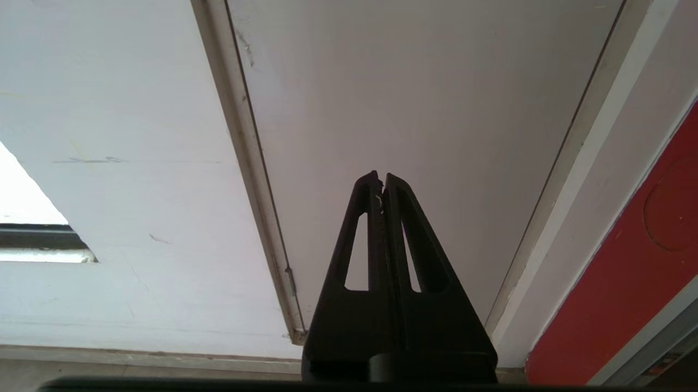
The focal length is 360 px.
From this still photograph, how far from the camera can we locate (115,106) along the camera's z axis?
0.545 m

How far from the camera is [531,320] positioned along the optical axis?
2.860 feet

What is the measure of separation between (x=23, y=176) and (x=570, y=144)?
3.545ft

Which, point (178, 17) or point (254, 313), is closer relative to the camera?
point (178, 17)

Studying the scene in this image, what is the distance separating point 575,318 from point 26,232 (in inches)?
50.86

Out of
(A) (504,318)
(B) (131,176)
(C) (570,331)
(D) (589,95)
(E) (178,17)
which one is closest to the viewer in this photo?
(E) (178,17)

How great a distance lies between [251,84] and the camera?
0.538 metres

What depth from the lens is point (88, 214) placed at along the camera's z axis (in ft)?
2.357

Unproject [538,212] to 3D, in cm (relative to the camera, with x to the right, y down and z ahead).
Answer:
(35.4, 2.1, 67.9)

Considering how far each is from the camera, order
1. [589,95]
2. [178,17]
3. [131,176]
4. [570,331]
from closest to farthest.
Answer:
[178,17] → [589,95] → [131,176] → [570,331]

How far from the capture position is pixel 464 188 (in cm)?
64.6

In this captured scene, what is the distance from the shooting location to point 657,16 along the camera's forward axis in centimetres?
43.3

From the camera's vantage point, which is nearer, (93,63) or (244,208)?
(93,63)

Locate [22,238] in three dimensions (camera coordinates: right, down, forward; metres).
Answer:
(-0.816, 0.094, 0.874)

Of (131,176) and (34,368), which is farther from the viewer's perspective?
(34,368)

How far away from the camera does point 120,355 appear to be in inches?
45.58

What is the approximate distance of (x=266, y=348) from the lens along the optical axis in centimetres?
106.9

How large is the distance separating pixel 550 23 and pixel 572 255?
45.0cm

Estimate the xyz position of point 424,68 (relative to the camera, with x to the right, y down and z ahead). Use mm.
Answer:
(103, -188, 507)

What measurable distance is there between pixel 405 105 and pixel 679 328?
1.698ft

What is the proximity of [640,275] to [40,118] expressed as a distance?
3.269 ft

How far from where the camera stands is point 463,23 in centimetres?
46.5

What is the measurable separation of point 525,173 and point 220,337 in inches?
36.21
